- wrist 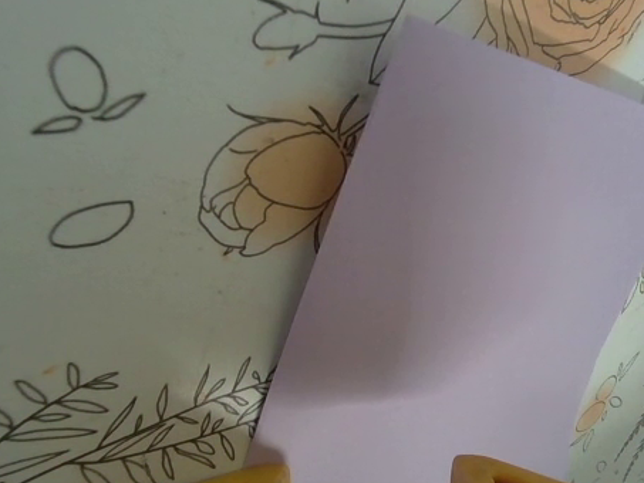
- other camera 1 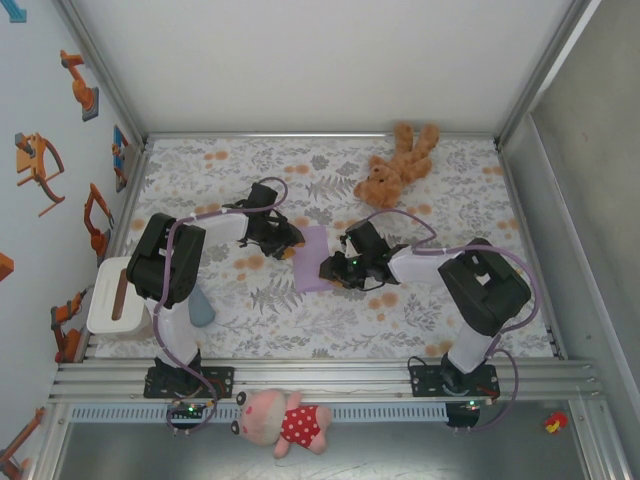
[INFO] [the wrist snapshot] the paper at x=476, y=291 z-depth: 9.6 cm
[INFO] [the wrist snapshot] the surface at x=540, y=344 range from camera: 11.7 cm
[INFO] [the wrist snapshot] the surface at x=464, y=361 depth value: 10.3 cm
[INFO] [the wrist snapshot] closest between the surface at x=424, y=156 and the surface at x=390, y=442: the surface at x=424, y=156
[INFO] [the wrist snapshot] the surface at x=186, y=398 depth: 7.3 cm
